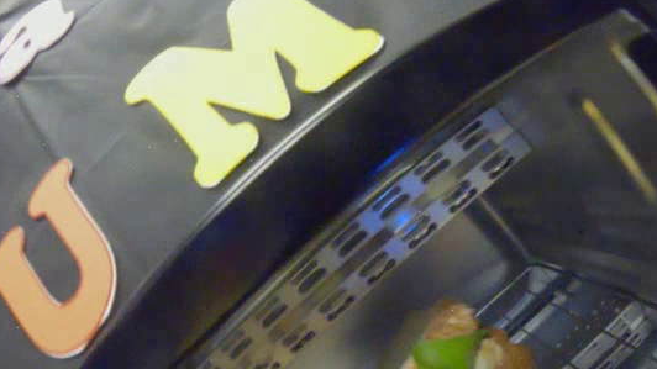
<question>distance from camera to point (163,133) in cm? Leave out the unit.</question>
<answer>56.5</answer>
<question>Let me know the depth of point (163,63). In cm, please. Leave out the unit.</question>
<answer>59.3</answer>
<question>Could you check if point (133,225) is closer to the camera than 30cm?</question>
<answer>no</answer>
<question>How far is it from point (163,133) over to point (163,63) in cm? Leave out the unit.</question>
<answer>14.8</answer>
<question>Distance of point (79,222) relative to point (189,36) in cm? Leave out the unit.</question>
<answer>37.6</answer>
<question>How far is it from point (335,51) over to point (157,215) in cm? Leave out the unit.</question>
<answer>36.3</answer>
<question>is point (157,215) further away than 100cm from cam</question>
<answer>no</answer>
